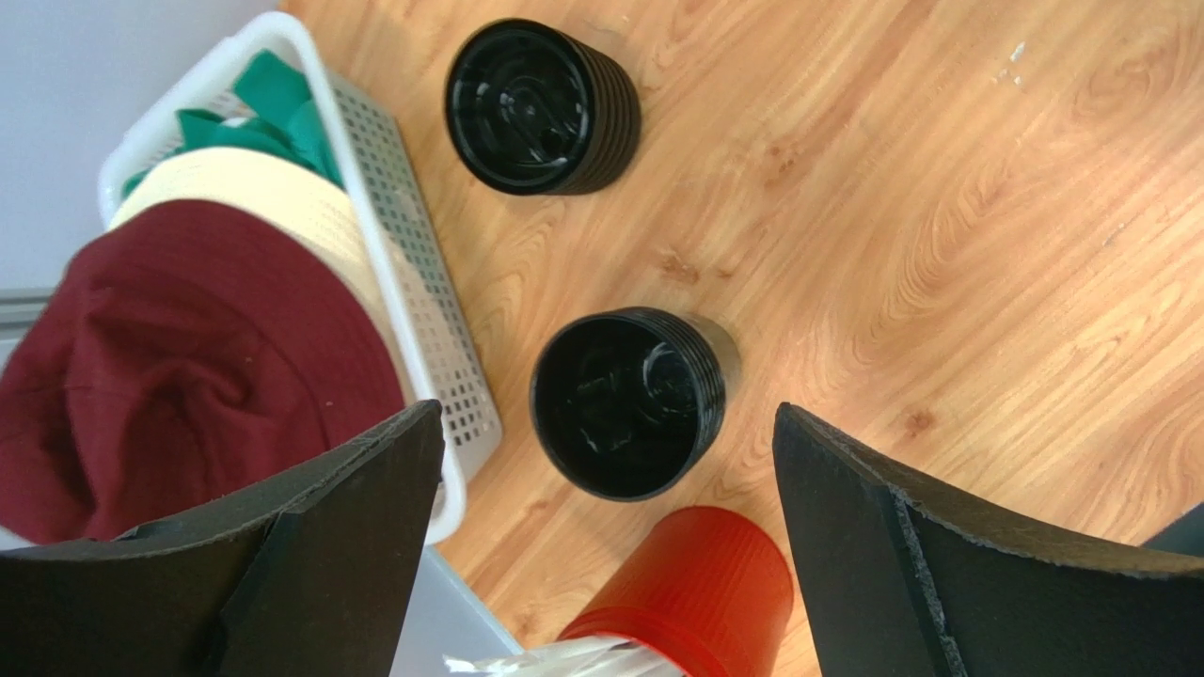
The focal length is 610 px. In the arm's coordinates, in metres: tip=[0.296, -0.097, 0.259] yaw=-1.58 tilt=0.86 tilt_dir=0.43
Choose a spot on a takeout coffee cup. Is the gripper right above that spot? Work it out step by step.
Takeout coffee cup: at (629, 402)
Where the gripper would land: (795, 334)
Gap right in the picture ≈ -0.080 m
Gap up in the picture ≈ -0.038 m
Picture right, in the arm's axes = (cos(yaw), sin(yaw)) = (cos(-1.58), sin(-1.58)) = (-0.009, -1.000)
Picture up, in the arm's axes = (-sin(yaw), cos(yaw)) = (1.000, -0.009)
Move = gap right × picture right + gap up × picture up = -0.080 × (-0.009, -1.000) + (-0.038) × (1.000, -0.009) = (-0.037, 0.080) m
Goal = tip + move = (0.296, -0.097) + (-0.037, 0.080) = (0.259, -0.017) m
Length of the move = √((-0.037)² + 0.080²) = 0.088 m
Lined up (within 0.02 m)? 0.088 ≥ 0.02, so no
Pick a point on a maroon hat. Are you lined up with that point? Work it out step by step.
Maroon hat: at (184, 368)
Where the gripper would land: (795, 334)
Gap right in the picture ≈ -0.262 m
Gap up in the picture ≈ -0.013 m
Picture right, in the arm's axes = (cos(yaw), sin(yaw)) = (cos(-1.58), sin(-1.58)) = (-0.009, -1.000)
Picture up, in the arm's axes = (-sin(yaw), cos(yaw)) = (1.000, -0.009)
Move = gap right × picture right + gap up × picture up = -0.262 × (-0.009, -1.000) + (-0.013) × (1.000, -0.009) = (-0.011, 0.262) m
Goal = tip + move = (0.296, -0.097) + (-0.011, 0.262) = (0.285, 0.165) m
Length of the move = √((-0.011)² + 0.262²) = 0.262 m
Lined up (within 0.02 m)? 0.262 ≥ 0.02, so no
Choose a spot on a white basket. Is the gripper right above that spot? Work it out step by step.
White basket: at (410, 325)
Where the gripper would land: (795, 334)
Gap right in the picture ≈ -0.204 m
Gap up in the picture ≈ 0.004 m
Picture right, in the arm's axes = (cos(yaw), sin(yaw)) = (cos(-1.58), sin(-1.58)) = (-0.009, -1.000)
Picture up, in the arm's axes = (-sin(yaw), cos(yaw)) = (1.000, -0.009)
Move = gap right × picture right + gap up × picture up = -0.204 × (-0.009, -1.000) + 0.004 × (1.000, -0.009) = (0.006, 0.204) m
Goal = tip + move = (0.296, -0.097) + (0.006, 0.204) = (0.302, 0.107) m
Length of the move = √(0.006² + 0.204²) = 0.204 m
Lined up (within 0.02 m)? 0.204 ≥ 0.02, so no
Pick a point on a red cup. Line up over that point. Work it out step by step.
Red cup: at (686, 593)
Where the gripper would land: (795, 334)
Gap right in the picture ≈ -0.031 m
Gap up in the picture ≈ -0.125 m
Picture right, in the arm's axes = (cos(yaw), sin(yaw)) = (cos(-1.58), sin(-1.58)) = (-0.009, -1.000)
Picture up, in the arm's axes = (-sin(yaw), cos(yaw)) = (1.000, -0.009)
Move = gap right × picture right + gap up × picture up = -0.031 × (-0.009, -1.000) + (-0.125) × (1.000, -0.009) = (-0.125, 0.032) m
Goal = tip + move = (0.296, -0.097) + (-0.125, 0.032) = (0.171, -0.065) m
Length of the move = √((-0.125)² + 0.032²) = 0.129 m
Lined up to begin with (within 0.02 m)? 0.129 ≥ 0.02, so no
